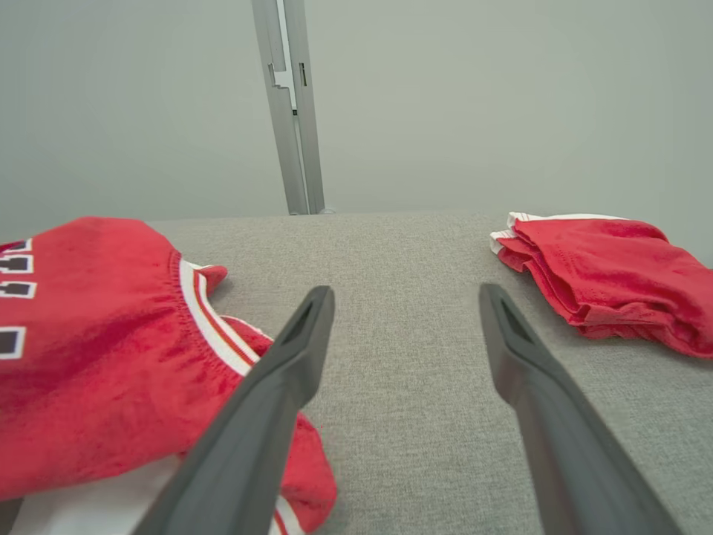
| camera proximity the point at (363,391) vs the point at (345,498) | the point at (345,498) |
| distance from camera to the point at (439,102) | 0.63 m |
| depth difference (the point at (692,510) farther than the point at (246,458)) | 0.09 m |
